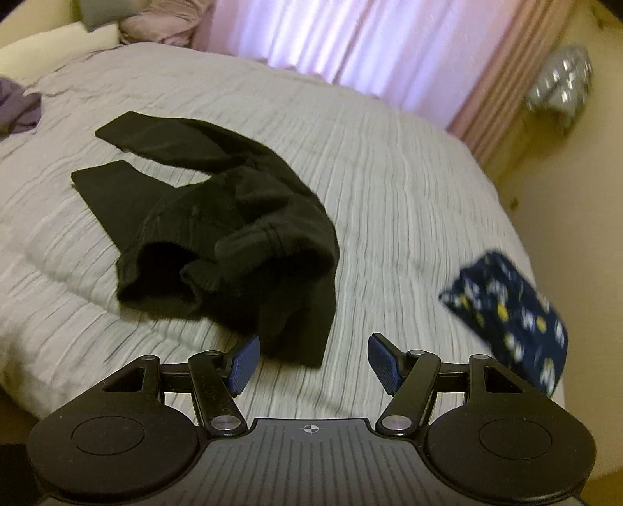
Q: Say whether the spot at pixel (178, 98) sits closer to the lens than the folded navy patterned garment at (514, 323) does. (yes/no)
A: No.
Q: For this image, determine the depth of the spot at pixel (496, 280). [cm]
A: Roughly 46.2 cm.
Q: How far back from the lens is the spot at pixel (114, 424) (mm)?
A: Roughly 49 mm.
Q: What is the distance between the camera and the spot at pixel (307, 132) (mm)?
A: Roughly 740 mm.
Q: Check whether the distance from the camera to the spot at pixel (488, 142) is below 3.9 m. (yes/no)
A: Yes.
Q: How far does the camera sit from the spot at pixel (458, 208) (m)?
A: Roughly 0.730 m.
